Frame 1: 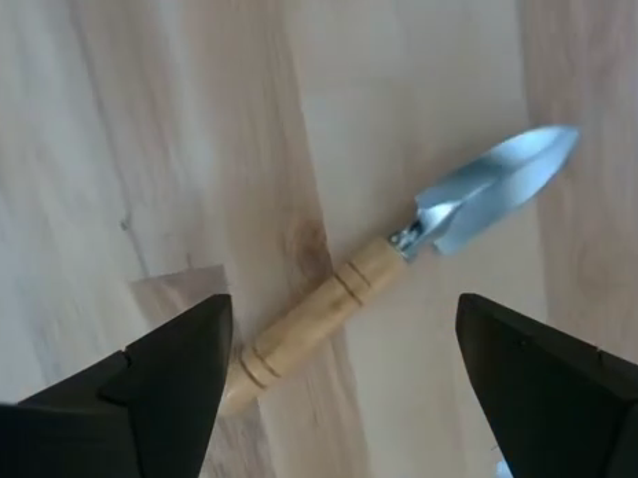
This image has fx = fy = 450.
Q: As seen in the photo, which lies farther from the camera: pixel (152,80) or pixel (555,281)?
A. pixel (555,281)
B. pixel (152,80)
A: A
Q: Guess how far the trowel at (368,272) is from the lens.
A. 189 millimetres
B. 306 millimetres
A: A
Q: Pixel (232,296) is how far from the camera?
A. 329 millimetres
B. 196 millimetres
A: B
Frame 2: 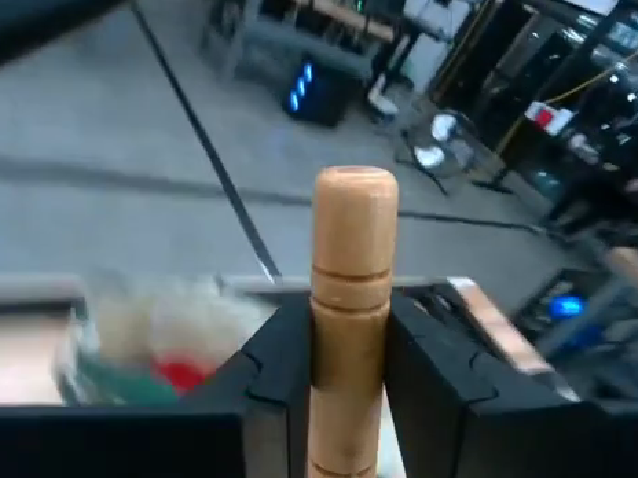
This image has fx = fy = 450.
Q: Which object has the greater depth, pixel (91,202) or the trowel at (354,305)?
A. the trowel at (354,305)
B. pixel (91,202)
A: B
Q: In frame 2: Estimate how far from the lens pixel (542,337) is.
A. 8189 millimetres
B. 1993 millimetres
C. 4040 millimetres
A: B
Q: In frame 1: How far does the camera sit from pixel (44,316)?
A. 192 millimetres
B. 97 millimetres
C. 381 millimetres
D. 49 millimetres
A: A
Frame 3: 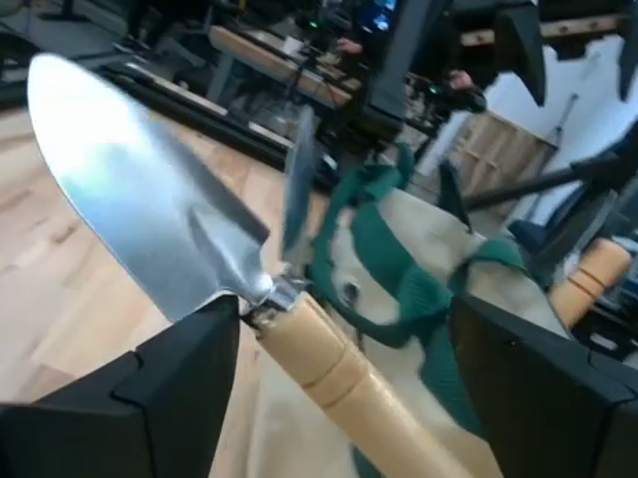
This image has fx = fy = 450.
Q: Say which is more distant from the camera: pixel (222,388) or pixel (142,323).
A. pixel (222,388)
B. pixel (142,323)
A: B
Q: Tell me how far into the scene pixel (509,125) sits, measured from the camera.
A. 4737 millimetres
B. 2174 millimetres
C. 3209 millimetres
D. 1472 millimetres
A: A
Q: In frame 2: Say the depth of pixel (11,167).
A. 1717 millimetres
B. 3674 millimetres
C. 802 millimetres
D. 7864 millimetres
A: A
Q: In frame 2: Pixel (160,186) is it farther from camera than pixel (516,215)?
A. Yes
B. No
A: B
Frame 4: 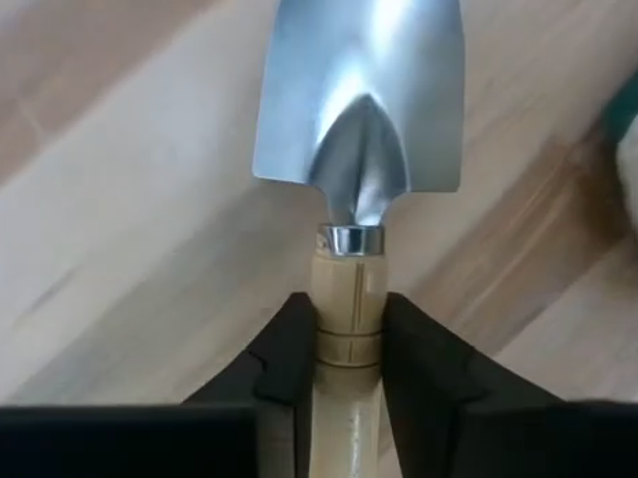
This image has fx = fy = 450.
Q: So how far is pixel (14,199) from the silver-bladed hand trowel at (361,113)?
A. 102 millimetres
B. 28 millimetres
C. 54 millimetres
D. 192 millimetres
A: A
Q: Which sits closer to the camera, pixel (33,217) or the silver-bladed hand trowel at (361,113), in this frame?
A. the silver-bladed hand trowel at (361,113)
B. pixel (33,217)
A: A
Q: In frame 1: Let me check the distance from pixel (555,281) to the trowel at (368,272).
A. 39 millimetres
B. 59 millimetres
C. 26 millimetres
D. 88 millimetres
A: D
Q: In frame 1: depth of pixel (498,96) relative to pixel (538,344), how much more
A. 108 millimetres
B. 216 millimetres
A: A
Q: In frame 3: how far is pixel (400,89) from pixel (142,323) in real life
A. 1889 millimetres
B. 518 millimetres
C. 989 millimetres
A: B
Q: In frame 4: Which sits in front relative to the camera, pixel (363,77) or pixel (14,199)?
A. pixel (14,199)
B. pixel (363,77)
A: B
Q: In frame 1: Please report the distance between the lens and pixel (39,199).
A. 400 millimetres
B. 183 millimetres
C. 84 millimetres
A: B
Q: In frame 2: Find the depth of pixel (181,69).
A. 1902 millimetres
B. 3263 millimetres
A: B
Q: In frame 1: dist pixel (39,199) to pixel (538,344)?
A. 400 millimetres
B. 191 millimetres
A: B
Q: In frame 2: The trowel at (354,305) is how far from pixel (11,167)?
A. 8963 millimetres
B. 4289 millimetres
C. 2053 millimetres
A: C
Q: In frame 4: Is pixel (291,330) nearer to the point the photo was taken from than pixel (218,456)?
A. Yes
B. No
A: B
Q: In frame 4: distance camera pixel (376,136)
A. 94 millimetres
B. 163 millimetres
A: A
